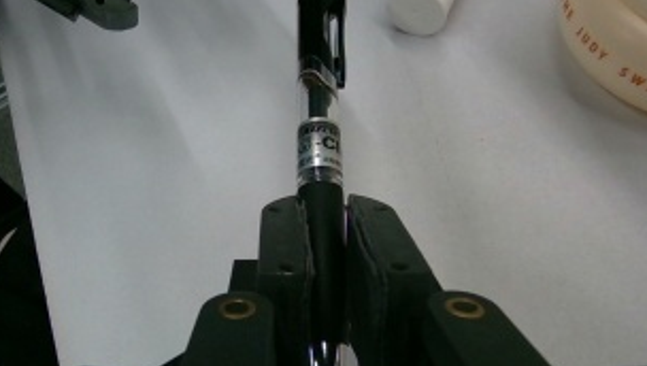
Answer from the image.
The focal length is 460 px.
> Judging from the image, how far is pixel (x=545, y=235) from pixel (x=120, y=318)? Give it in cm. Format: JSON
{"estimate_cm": 15.4}
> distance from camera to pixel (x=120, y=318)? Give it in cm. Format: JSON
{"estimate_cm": 16.8}
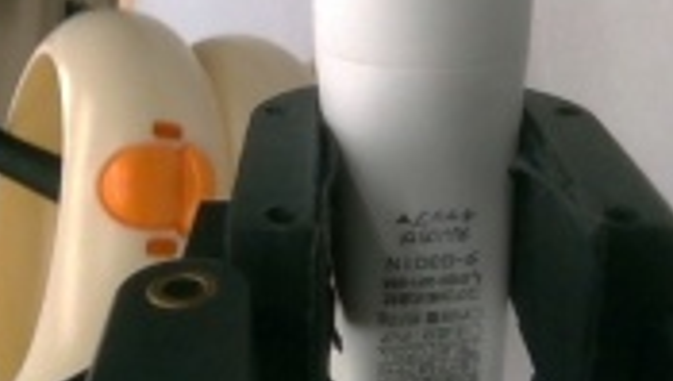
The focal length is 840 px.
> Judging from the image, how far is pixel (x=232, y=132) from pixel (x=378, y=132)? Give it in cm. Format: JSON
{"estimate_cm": 10.0}
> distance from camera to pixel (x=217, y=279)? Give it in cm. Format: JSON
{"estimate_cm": 7.2}
